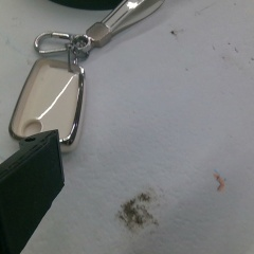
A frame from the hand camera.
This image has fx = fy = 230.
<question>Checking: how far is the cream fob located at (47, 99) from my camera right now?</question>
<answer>roughly 0.157 m</answer>
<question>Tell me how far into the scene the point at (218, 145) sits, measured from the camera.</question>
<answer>roughly 0.157 m</answer>
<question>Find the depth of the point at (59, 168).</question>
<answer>roughly 0.096 m</answer>
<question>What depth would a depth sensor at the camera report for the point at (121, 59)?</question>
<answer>roughly 0.193 m</answer>
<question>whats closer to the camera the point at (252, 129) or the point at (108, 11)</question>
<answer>the point at (252, 129)</answer>
